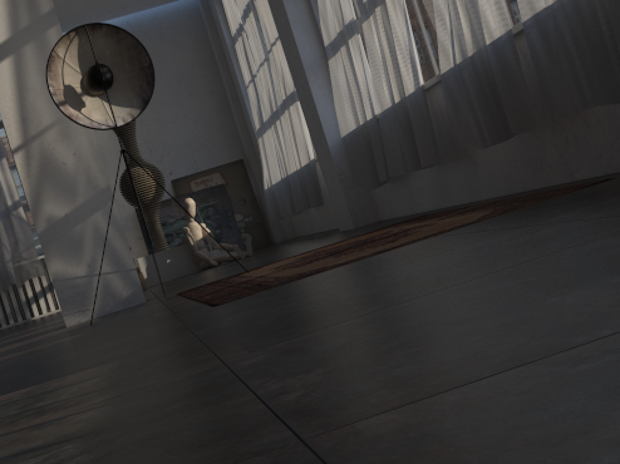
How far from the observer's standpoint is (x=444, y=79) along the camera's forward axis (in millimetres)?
6506

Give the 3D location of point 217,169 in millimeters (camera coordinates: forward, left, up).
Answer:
(16915, 1411, 949)

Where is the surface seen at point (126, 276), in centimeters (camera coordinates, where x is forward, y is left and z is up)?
(786, 131, -32)

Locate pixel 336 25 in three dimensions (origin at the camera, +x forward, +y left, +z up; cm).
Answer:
(913, -22, 170)

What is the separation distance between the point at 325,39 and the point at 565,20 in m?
4.96

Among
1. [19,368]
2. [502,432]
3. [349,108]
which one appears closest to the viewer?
[502,432]

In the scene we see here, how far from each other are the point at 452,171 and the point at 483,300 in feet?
18.8

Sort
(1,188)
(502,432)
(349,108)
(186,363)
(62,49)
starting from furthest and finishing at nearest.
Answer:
(1,188) → (349,108) → (62,49) → (186,363) → (502,432)

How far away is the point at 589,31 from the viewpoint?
15.1 ft

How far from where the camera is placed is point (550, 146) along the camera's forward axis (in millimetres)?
5931

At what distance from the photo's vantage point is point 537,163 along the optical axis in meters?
6.17

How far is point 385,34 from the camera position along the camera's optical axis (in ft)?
25.1

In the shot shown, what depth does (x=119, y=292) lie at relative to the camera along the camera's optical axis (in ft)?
25.8

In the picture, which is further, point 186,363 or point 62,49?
point 62,49

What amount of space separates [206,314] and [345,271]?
0.55m

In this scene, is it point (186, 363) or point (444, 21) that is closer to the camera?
point (186, 363)

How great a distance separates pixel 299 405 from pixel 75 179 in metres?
6.58

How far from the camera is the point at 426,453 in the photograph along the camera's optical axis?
1.02 metres

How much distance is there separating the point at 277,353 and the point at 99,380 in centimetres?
78

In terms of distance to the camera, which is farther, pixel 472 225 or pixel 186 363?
pixel 472 225

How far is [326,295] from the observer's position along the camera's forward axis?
3277 mm

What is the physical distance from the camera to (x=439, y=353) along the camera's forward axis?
157 cm

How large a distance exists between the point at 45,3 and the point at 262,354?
20.2ft
